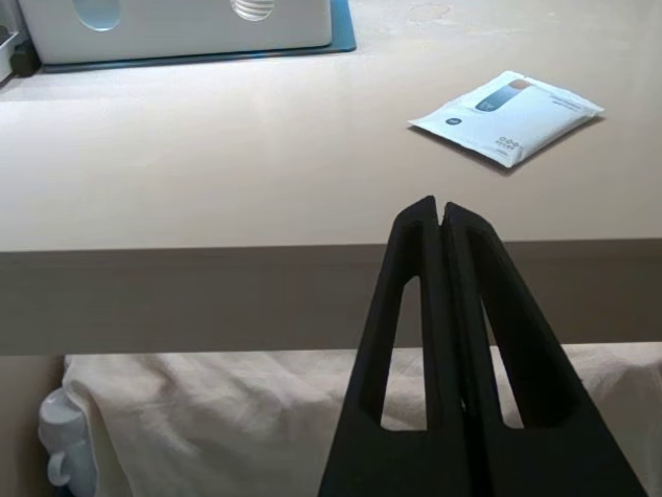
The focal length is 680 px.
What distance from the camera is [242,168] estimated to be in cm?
49.7

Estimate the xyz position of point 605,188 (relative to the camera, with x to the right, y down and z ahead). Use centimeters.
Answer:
(18.4, -4.0, 44.8)

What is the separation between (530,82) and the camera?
0.561 m

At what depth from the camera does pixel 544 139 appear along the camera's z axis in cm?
49.1

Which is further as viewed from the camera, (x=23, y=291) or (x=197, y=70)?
(x=197, y=70)

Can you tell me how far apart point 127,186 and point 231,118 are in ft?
0.370

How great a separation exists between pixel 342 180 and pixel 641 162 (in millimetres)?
213

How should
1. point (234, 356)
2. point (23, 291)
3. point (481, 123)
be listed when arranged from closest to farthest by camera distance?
point (23, 291)
point (481, 123)
point (234, 356)

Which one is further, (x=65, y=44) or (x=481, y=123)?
(x=65, y=44)

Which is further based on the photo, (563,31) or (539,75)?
(563,31)

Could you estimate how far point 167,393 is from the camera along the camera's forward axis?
2.476 ft

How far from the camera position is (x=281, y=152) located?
512 mm

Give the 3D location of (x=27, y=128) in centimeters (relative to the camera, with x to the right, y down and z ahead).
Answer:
(-24.4, -9.7, 57.0)

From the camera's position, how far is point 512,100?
539 mm

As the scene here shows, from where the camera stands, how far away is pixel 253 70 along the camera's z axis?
0.634m

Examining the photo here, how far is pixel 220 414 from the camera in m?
0.745

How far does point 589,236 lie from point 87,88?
45.4 centimetres

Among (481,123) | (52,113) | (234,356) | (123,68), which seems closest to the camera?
(481,123)

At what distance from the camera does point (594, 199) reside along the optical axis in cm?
44.0

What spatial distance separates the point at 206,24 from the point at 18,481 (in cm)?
51.5

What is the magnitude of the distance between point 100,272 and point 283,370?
34.8 centimetres

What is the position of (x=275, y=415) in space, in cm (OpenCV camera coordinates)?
(-5.9, 17.9, 73.8)

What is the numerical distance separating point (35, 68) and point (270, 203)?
0.341 m
